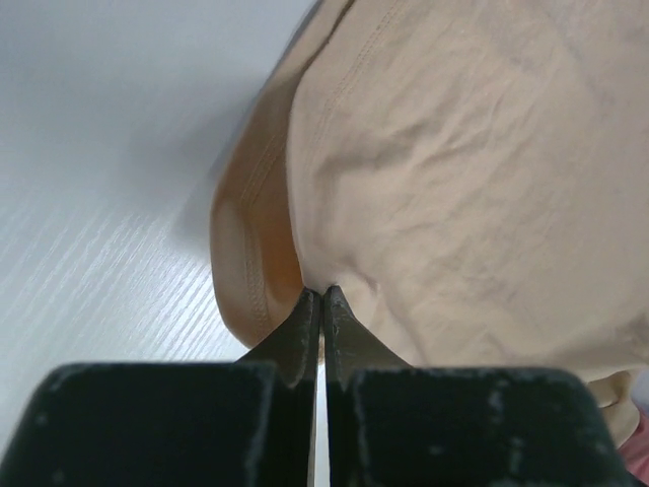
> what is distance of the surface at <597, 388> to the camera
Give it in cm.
48.3
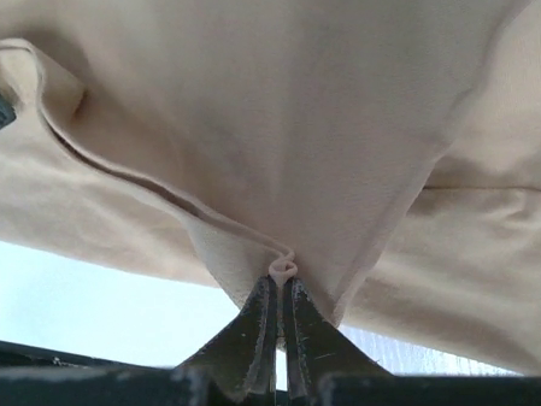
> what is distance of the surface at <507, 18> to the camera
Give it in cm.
13.7
